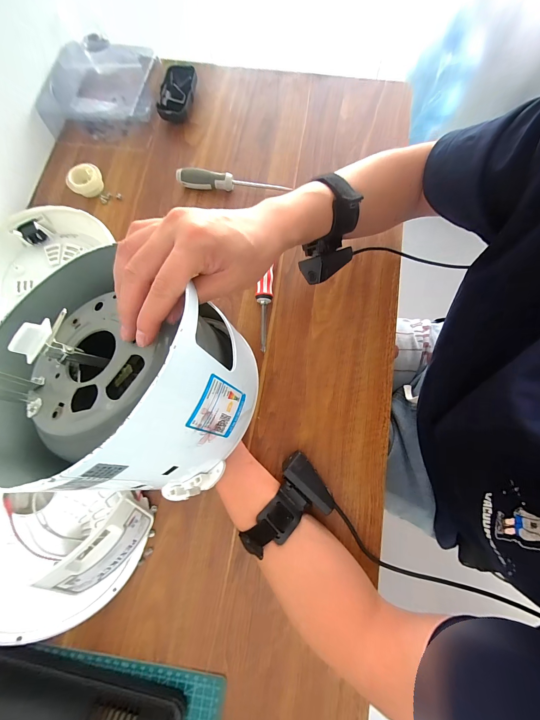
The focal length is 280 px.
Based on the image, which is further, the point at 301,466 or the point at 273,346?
the point at 273,346

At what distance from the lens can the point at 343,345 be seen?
0.384 metres

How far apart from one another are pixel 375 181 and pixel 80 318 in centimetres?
33.5

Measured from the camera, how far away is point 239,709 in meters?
0.304

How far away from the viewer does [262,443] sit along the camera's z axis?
1.182ft

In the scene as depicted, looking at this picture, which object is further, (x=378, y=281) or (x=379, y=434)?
(x=378, y=281)

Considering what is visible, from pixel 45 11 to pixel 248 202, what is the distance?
52.7 centimetres

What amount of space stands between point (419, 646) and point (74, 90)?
918mm

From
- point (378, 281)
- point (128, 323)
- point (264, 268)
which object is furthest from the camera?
point (378, 281)

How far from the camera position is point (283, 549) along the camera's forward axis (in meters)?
0.282

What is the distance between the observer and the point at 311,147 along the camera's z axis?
1.506ft

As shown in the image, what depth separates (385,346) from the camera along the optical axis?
38.0 centimetres

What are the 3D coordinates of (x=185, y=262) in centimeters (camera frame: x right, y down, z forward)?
(-5.7, -6.8, 19.3)

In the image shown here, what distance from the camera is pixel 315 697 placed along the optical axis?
0.303 metres

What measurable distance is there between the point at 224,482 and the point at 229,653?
202 millimetres

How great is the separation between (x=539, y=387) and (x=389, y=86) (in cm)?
57.0

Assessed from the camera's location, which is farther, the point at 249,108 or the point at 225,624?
the point at 249,108

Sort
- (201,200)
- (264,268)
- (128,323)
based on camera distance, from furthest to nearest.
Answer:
(201,200), (264,268), (128,323)

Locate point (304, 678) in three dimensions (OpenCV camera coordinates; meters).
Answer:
(0.040, 0.345, 0.304)

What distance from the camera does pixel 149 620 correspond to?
0.329 metres

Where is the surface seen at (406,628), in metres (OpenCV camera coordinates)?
(0.123, 0.239, 0.245)

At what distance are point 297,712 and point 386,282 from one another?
0.521 meters

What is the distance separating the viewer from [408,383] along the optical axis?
1.563ft
